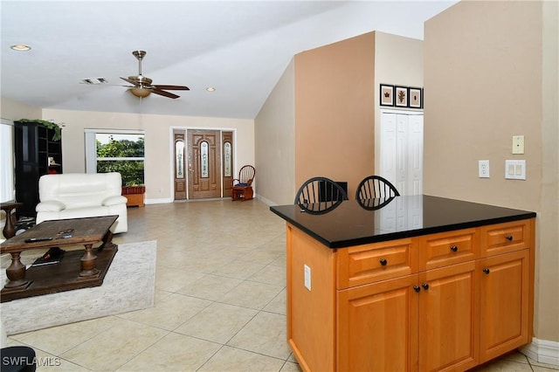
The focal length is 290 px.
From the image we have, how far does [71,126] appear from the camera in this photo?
7078 mm

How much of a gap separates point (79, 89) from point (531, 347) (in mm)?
7372

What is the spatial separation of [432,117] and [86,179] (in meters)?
4.99

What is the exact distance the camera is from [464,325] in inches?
57.6

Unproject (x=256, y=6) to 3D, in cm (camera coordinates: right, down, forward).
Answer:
(-28, -218, 358)

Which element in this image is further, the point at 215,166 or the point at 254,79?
the point at 215,166

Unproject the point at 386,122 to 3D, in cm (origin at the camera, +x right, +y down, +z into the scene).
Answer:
(183, -108, 504)

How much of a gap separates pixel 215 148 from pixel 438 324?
7.84 metres

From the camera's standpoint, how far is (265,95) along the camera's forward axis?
716 cm

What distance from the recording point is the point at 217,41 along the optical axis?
14.8 feet

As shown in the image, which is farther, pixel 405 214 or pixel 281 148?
pixel 281 148

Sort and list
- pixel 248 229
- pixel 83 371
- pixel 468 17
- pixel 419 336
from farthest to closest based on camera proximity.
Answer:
pixel 248 229, pixel 468 17, pixel 83 371, pixel 419 336

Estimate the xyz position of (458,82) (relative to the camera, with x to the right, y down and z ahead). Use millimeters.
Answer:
(1286, -745, 2119)

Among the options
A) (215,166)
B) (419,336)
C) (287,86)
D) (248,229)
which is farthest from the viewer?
(215,166)

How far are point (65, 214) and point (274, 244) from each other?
2.93m

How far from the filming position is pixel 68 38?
3.70 metres

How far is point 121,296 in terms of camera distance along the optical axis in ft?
8.25

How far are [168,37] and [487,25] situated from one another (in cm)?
370

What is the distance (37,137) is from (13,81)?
1.09m

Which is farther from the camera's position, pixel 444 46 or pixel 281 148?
pixel 281 148

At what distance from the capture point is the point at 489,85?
6.32 feet

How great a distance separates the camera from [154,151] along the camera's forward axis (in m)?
7.84

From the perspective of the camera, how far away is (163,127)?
25.9ft
